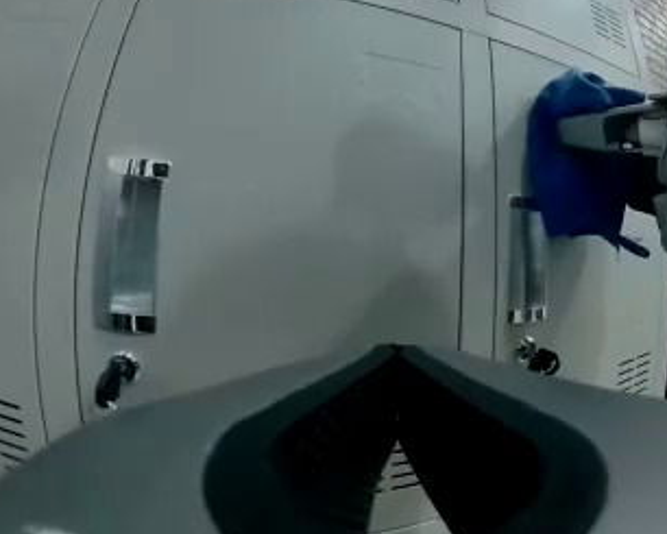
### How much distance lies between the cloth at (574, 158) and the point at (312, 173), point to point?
~20.9 cm

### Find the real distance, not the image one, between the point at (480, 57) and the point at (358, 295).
~22.4 cm

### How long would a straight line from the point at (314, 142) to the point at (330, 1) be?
~11.9 cm

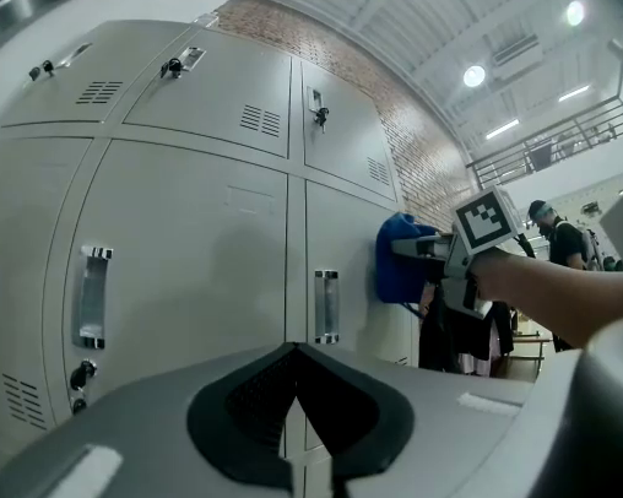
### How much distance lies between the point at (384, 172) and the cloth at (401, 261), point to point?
~26.4 cm

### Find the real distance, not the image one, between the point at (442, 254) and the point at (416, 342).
~24.2 cm

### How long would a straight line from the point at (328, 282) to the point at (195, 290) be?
~17.6 cm

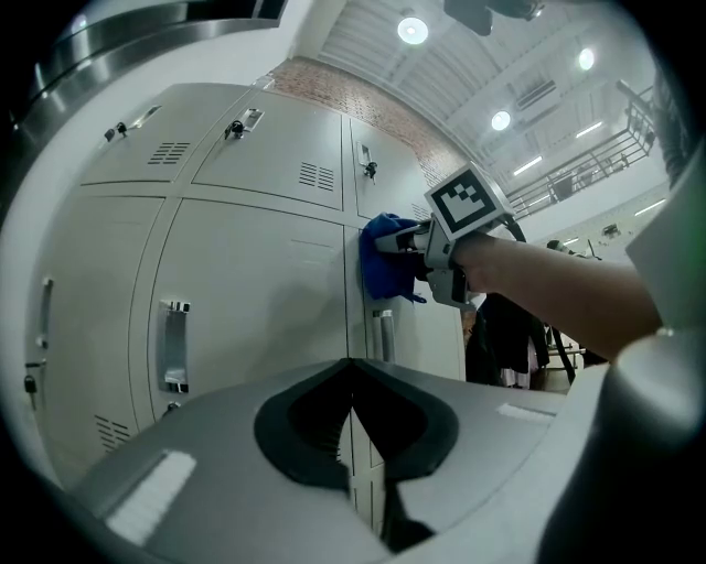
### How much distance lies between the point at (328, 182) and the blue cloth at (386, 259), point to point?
~19.1 cm

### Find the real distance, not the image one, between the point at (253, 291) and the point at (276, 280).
~3.3 cm

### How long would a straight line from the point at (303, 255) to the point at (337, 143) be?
~32.4 cm

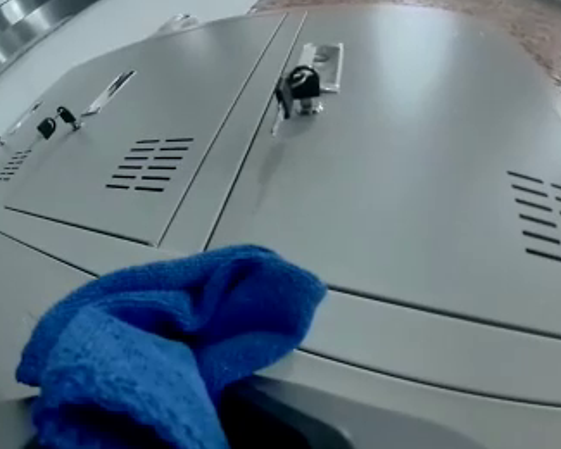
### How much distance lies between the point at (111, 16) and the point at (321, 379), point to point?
~106.5 cm

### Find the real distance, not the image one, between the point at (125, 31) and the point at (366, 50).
~87.7 cm

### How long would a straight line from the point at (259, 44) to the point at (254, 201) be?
~25.7 cm

